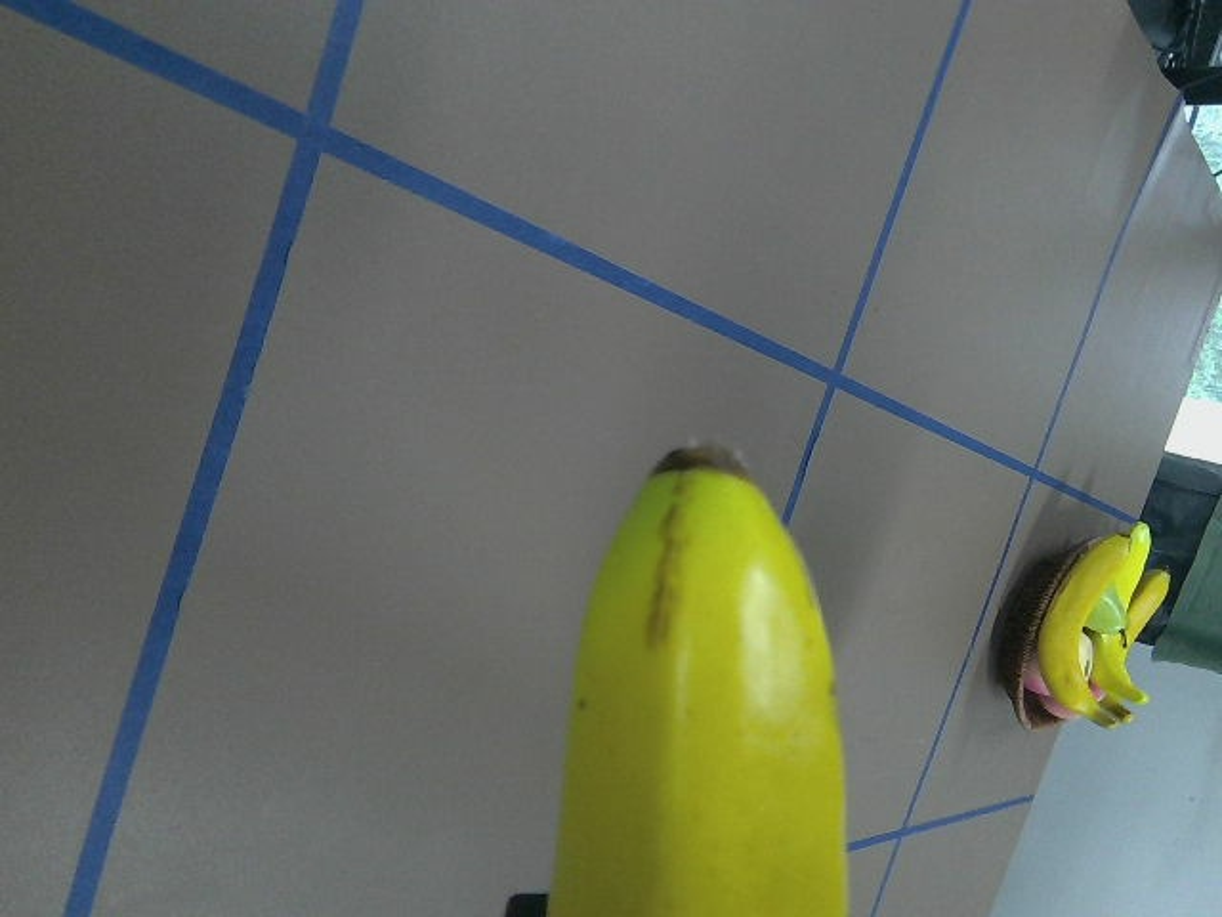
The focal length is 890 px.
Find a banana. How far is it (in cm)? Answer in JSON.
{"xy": [701, 807], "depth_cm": 11.2}
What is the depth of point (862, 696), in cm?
78.0
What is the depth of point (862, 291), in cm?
61.0
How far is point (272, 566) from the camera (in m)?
0.378
